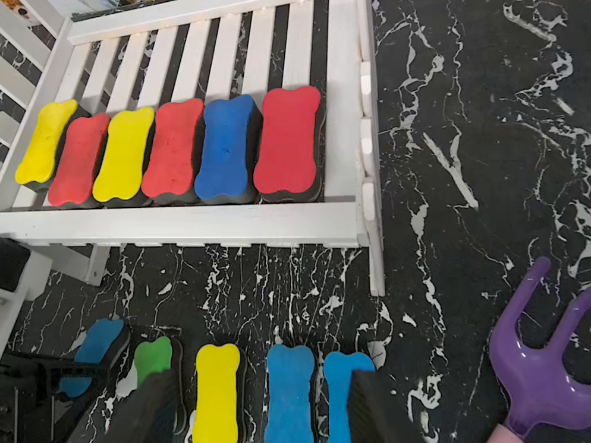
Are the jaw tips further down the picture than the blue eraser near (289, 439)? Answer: nope
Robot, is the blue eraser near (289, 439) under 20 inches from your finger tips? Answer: yep
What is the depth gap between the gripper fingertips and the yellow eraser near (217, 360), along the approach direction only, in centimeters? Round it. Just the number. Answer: 17
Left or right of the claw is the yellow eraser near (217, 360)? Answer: left
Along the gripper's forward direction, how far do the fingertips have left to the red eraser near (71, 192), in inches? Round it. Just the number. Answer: 7
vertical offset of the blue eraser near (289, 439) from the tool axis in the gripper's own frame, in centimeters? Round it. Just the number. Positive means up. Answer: -21
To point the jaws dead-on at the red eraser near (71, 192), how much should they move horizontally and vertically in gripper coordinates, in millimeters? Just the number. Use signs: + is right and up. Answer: [-137, -56]
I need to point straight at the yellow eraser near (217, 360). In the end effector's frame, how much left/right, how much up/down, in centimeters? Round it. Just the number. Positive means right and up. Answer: [-4, -20]
